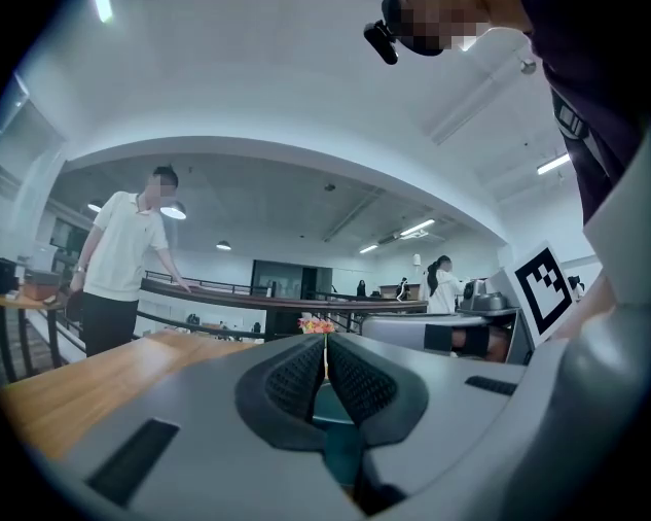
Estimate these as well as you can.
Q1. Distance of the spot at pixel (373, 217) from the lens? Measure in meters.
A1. 4.813 m

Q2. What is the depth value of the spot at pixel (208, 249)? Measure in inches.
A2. 211.1 in

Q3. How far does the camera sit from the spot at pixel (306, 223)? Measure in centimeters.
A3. 544.4 cm

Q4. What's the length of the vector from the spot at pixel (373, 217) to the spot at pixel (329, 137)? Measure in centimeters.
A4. 384.6 cm

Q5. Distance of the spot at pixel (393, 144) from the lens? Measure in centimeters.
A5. 159.8 cm

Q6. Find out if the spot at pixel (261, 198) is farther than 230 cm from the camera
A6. yes

